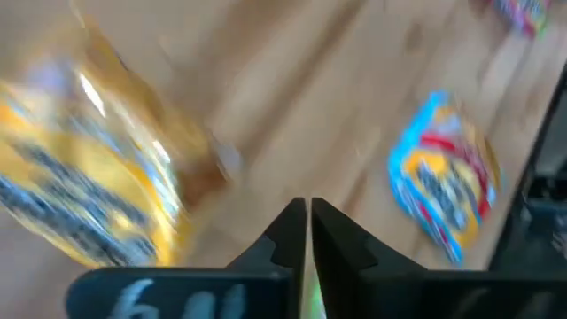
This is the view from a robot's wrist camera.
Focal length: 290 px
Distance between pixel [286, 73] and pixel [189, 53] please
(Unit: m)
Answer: approx. 0.075 m
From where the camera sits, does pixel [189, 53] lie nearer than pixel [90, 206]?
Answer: no
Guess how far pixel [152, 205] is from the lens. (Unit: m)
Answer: approx. 0.148 m
